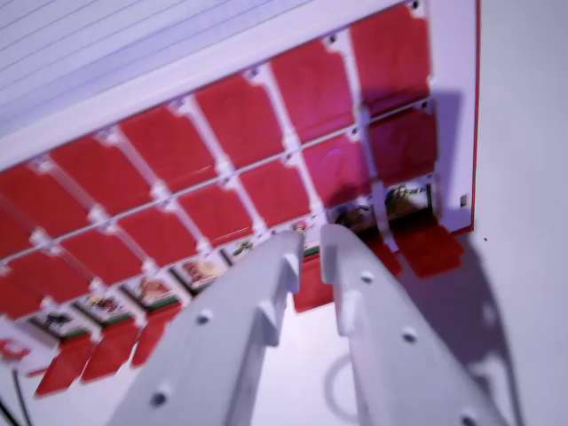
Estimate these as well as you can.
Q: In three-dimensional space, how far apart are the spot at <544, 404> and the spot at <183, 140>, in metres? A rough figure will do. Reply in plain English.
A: The Euclidean distance from the spot at <544, 404> to the spot at <183, 140> measures 0.24 metres.
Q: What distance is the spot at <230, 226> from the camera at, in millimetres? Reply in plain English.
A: The depth of the spot at <230, 226> is 155 millimetres.
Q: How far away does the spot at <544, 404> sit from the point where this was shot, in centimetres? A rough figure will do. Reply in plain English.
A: The spot at <544, 404> appears at a camera distance of 17 centimetres.
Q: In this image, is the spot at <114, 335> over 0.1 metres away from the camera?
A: Yes.
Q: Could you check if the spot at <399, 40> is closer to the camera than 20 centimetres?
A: Yes.
